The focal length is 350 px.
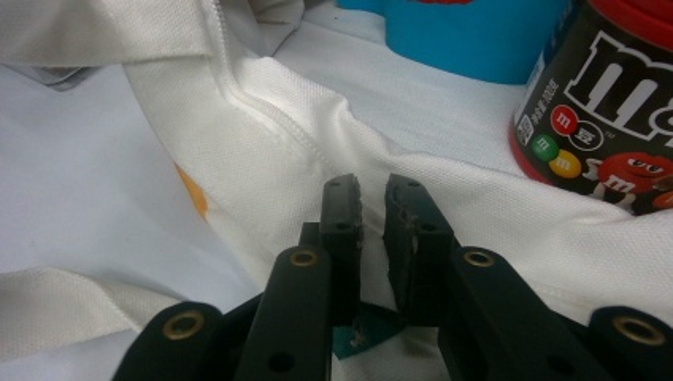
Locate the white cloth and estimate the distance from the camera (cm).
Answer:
(443, 183), 9.5 cm

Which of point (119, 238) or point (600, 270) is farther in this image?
point (119, 238)

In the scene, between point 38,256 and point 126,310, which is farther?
point 38,256

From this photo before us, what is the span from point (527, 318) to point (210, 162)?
8.9cm

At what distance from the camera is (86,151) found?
153mm

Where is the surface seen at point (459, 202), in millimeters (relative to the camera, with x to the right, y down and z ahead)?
(34, 3, 94)

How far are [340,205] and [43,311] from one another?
0.289 ft

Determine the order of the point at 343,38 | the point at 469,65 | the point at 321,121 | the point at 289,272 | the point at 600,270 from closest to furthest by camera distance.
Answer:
the point at 289,272, the point at 600,270, the point at 321,121, the point at 469,65, the point at 343,38

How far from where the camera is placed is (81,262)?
122 millimetres

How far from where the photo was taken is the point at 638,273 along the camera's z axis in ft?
0.257

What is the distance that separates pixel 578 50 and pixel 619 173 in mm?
36

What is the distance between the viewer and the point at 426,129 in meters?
0.142

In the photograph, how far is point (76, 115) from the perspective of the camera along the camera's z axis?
0.550ft

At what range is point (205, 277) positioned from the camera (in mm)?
115

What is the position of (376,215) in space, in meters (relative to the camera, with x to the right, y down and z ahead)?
(0.011, 0.007, 0.097)

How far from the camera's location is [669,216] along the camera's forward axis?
8.4 cm

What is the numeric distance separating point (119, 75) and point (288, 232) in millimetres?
150

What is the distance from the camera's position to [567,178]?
10.8 centimetres
